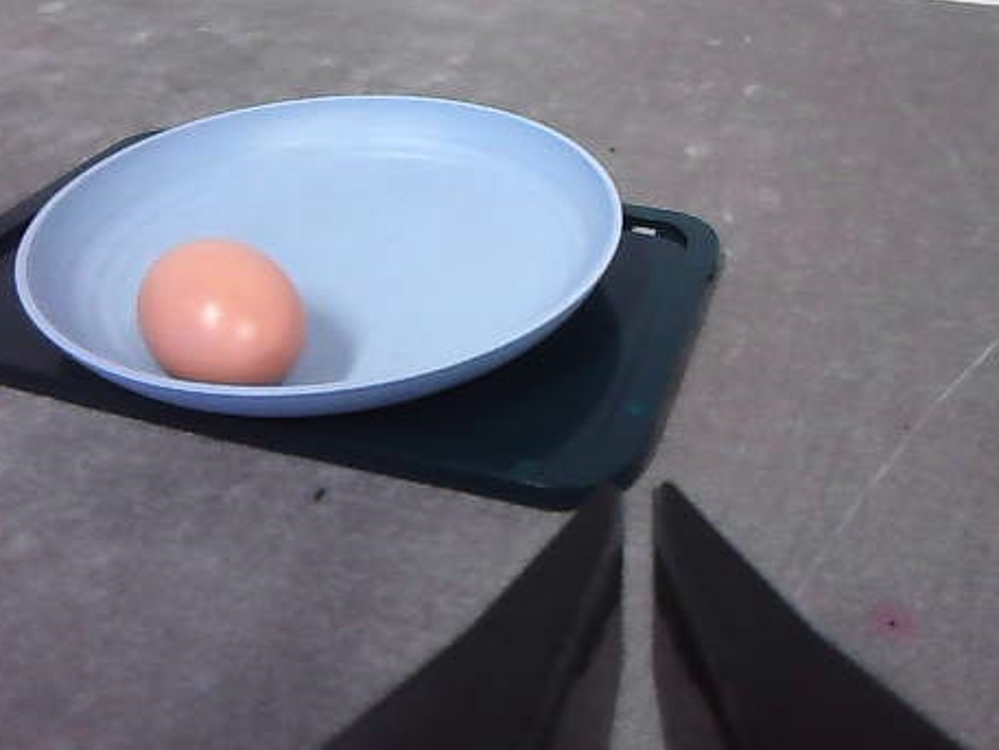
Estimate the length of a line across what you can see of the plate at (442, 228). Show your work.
Physical size ≈ 18.8 cm
Opposite edges: (16, 255), (610, 255)
Size in the image = 610 − 16 = 594 px
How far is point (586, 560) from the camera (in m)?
0.10
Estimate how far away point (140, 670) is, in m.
0.23
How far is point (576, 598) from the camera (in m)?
0.09
